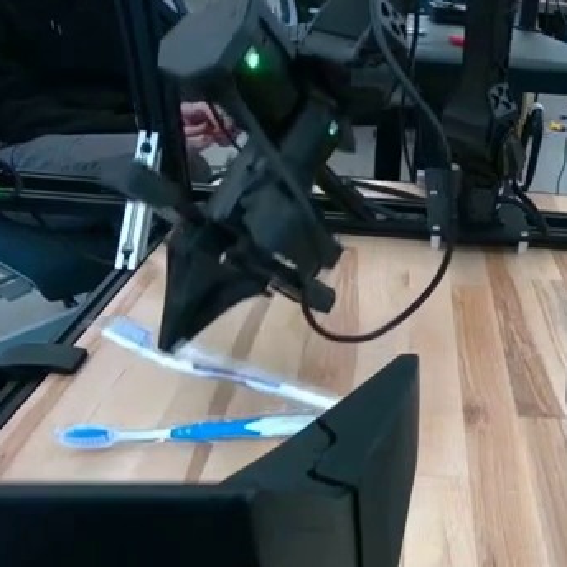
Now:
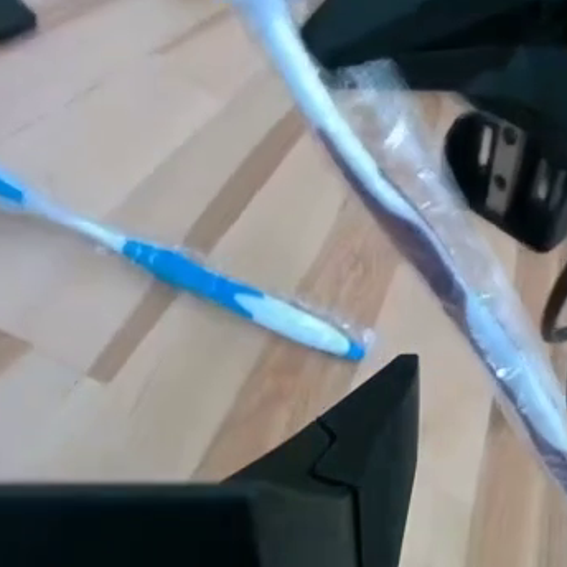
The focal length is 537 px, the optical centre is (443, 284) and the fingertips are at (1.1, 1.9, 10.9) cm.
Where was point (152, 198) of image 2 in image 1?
[180, 402]
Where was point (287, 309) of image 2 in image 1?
[280, 418]
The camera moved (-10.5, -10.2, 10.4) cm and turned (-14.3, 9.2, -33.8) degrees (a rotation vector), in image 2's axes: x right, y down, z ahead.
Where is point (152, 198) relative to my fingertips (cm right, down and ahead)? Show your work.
Same point in image 1: (180, 402)
Lens distortion: small
With the camera's turn undone = (180, 402) rotated by (14.3, -9.2, 33.8) degrees = (79, 67)
Shift in y = 67 - 198 = -131 px
Pixels from centre = 67 - 284 = -217 px
Depth = (focal length * move down - pixels from centre * move ahead) / shift = (537 * (-10.2) - (-217) * 10.4) / (-131) = (-5477.4 - (-2256.8)) / (-131) = -3220.6 / (-131) = 24.6 cm
Right of the camera ~ -13.5 cm
Down from the camera ~ -4.0 cm
From the fingertips = (right, down, depth) - fingertips = (-13.5, -4.0, 24.6) - (1.1, 1.9, 10.9) = (-14.6, -5.9, 13.7) cm
Is that point where the fingertips would close? no
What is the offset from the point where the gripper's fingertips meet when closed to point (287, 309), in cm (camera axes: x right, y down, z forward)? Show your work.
Same point in image 1: (280, 418)
Lens distortion: small
With the camera's turn undone = (280, 418) rotated by (14.3, -9.2, 33.8) degrees = (175, 148)
Shift in y = 148 - 309 = -161 px
Pixels from centre = 148 - 284 = -136 px
Depth = (focal length * move down - pixels from centre * move ahead) / shift = (537 * (-10.2) - (-136) * 10.4) / (-161) = (-5477.4 - (-1414.4)) / (-161) = -4063 / (-161) = 25.2 cm
Right of the camera = (x - centre x) * depth / focal length = (287 - 443) * 25.2 / 537 = -7.3 cm
Down from the camera = (y - centre y) * depth / focal length = (309 - 284) * 25.2 / 537 = 1.2 cm
From the fingertips = (right, down, depth) - fingertips = (-7.3, 1.2, 25.2) - (1.1, 1.9, 10.9) = (-8.4, -0.7, 14.3) cm
Is that point where the fingertips would close? no
